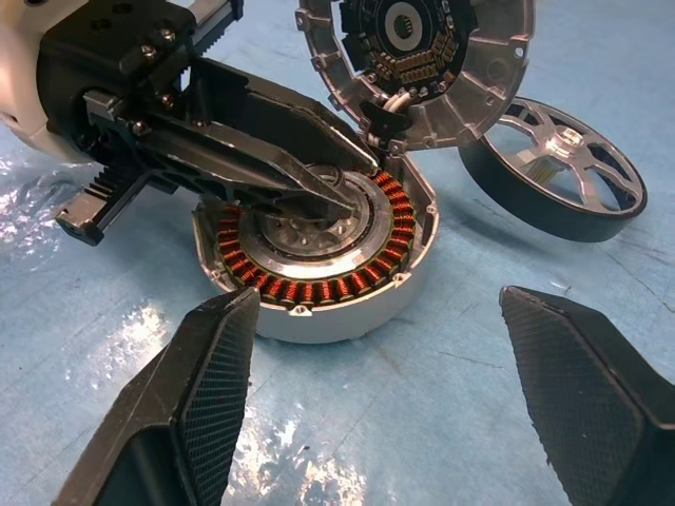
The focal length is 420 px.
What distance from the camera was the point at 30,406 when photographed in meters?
0.149

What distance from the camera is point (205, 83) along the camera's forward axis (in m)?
0.157

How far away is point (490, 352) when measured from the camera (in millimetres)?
158

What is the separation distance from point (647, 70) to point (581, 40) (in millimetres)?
49

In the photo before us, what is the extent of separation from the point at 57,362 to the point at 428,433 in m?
0.141

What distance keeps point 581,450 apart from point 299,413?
0.314 ft

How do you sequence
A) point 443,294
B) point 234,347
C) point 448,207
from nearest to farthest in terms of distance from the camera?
point 234,347 < point 443,294 < point 448,207

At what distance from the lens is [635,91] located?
0.254 m

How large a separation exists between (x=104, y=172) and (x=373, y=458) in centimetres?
13.6

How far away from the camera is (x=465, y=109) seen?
0.145 metres

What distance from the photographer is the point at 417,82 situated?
0.156 meters

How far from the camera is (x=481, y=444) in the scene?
139 millimetres

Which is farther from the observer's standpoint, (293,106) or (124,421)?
(293,106)

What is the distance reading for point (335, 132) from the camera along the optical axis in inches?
5.95

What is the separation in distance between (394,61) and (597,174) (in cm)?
10.2

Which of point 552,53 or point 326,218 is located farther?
point 552,53

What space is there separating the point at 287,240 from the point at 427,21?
0.089 metres

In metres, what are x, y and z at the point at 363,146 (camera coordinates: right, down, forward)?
(0.012, -0.041, 0.156)

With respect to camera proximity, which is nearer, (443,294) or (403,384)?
(403,384)

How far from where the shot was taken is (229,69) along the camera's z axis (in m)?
0.154

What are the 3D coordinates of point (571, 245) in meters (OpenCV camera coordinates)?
(0.108, -0.005, 0.187)

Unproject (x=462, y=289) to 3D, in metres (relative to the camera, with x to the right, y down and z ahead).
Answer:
(0.055, 0.014, 0.174)

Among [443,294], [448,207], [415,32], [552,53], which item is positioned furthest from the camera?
[552,53]
